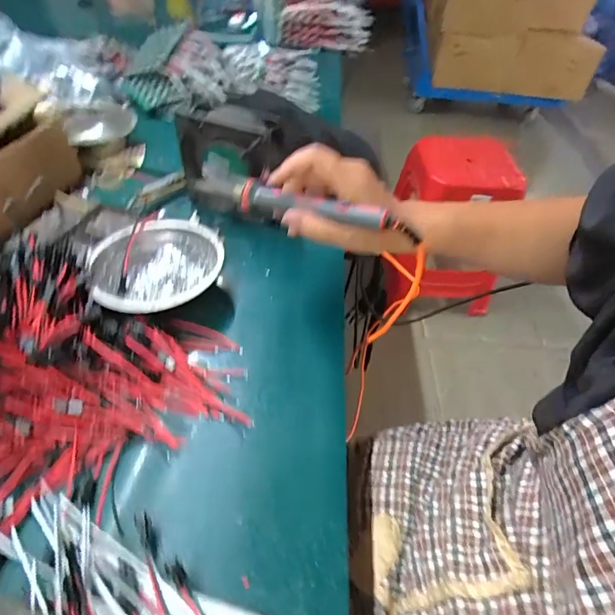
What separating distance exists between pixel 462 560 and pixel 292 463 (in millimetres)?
136

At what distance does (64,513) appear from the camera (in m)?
0.27

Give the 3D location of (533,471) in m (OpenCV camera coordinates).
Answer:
(0.162, 0.118, 0.288)

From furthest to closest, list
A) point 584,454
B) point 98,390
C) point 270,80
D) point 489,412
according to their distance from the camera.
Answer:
point 489,412 → point 270,80 → point 98,390 → point 584,454

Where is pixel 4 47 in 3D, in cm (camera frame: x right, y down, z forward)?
(-51.9, -44.7, 69.6)

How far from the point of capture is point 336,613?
0.837 feet

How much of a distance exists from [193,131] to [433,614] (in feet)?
1.64

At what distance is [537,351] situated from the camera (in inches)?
49.49

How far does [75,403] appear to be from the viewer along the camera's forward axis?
30.8 cm

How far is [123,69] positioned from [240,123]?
43.3 centimetres

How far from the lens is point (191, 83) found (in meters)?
0.67

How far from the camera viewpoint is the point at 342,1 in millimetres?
1045

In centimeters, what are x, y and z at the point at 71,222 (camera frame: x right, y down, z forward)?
(-27.4, -9.9, 47.4)

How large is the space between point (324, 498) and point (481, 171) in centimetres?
116.4

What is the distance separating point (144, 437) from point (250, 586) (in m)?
0.13

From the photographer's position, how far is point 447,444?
1.344 feet

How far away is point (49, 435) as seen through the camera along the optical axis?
30.1 centimetres

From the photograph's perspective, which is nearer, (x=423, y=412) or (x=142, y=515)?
(x=142, y=515)

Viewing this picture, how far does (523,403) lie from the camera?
1.29 meters

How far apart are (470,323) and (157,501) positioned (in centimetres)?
114.5

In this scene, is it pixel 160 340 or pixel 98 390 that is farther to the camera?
pixel 160 340

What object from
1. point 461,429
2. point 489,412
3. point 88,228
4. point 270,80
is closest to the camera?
point 461,429

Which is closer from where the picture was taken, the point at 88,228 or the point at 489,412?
the point at 88,228
